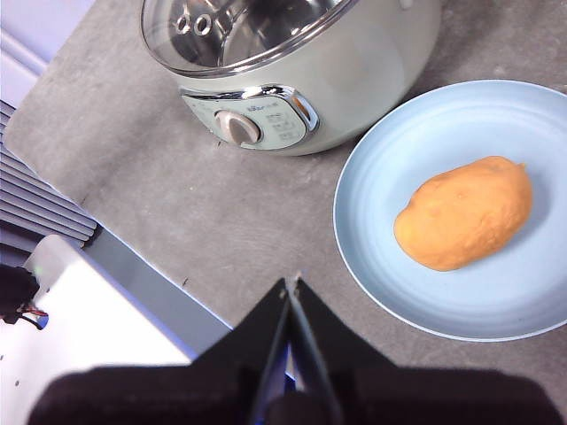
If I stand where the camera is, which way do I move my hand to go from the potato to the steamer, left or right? left
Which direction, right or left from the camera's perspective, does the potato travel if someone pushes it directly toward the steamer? left
